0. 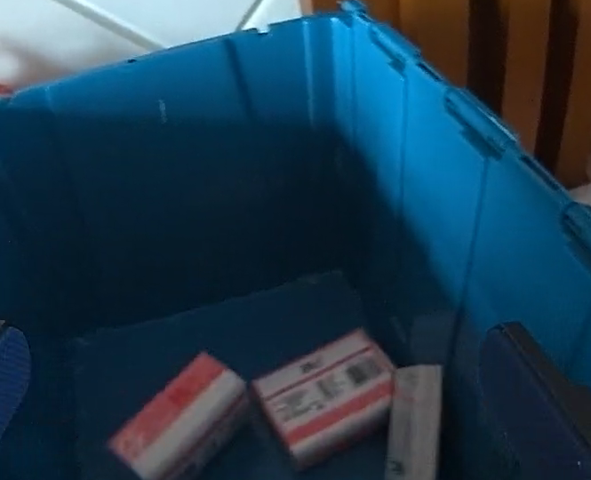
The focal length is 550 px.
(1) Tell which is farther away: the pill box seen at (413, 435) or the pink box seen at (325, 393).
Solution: The pink box.
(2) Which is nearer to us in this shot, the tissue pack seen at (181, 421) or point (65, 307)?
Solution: The tissue pack seen at (181, 421).
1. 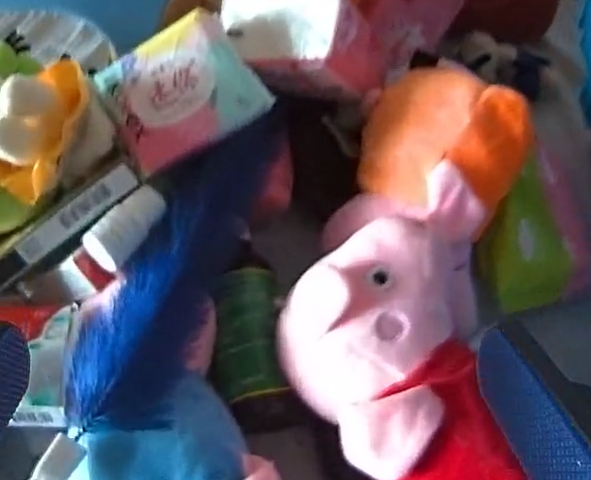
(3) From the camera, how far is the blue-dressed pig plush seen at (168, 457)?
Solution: 25.0 centimetres.
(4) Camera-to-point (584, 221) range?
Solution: 42.7 centimetres.
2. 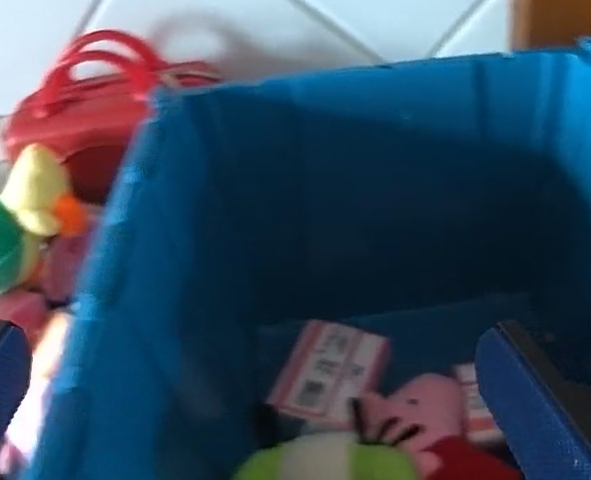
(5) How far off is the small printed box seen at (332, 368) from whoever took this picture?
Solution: 52.2 centimetres.
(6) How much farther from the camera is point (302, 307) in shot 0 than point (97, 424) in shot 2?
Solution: 36.1 centimetres.
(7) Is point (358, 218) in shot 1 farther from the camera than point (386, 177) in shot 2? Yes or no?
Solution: No.
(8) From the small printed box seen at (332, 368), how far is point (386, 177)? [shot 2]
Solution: 19.0 centimetres.
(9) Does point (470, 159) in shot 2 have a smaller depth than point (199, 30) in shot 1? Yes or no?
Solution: No.
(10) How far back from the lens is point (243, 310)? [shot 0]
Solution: 60.5 centimetres.
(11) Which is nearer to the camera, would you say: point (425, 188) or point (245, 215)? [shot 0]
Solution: Point (425, 188).
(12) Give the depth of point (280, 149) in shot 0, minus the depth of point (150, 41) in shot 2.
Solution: -18.3 centimetres.
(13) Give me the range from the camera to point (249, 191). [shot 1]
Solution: 33.6 centimetres.
